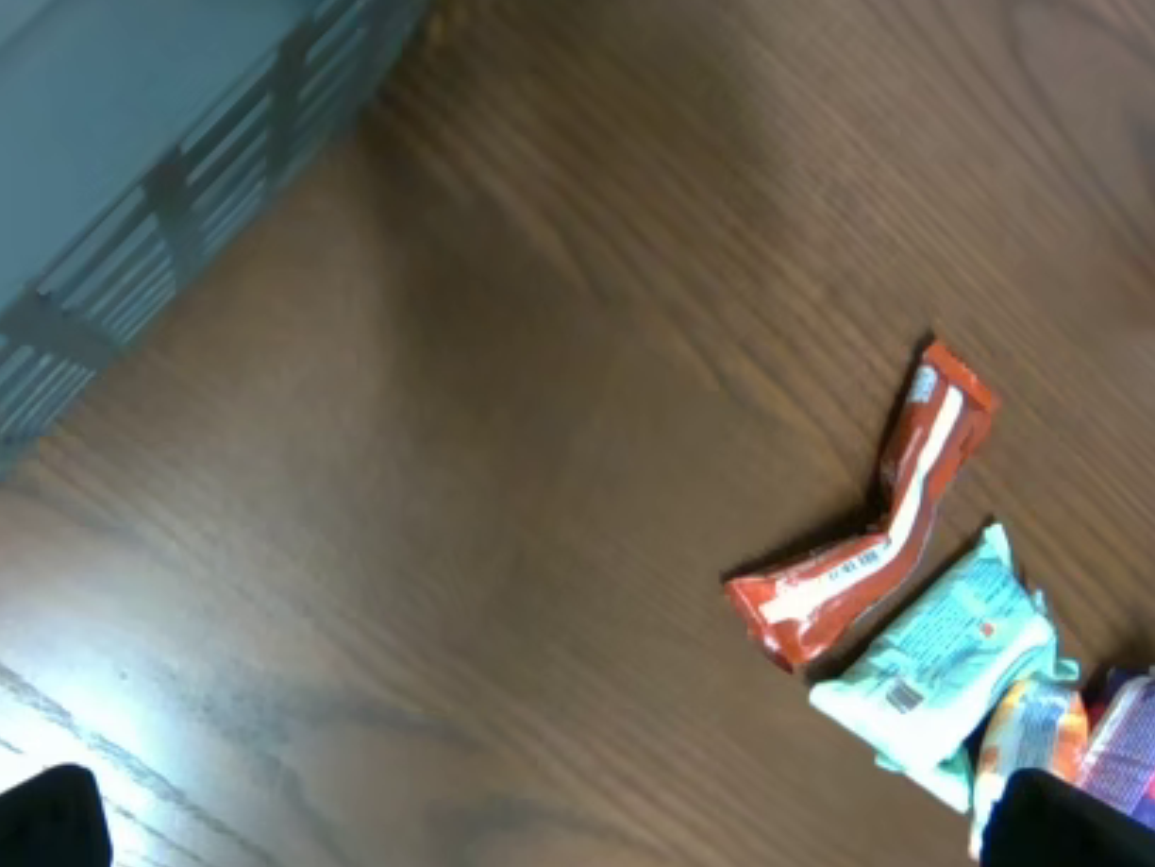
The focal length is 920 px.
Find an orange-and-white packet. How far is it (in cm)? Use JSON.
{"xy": [805, 602], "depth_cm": 39.3}
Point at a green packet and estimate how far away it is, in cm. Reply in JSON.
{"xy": [969, 638], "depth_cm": 41.1}
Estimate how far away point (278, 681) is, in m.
0.355
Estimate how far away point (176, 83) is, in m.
0.143
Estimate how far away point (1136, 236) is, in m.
0.467
